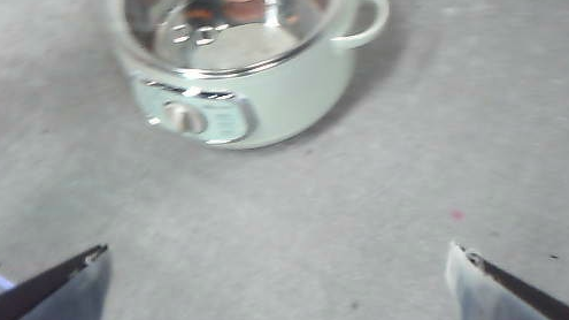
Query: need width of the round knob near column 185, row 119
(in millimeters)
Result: The breadth of the round knob near column 185, row 119 is about 34mm.
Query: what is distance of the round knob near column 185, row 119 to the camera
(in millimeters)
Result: Along the camera's viewing axis, the round knob near column 185, row 119 is 465mm out.
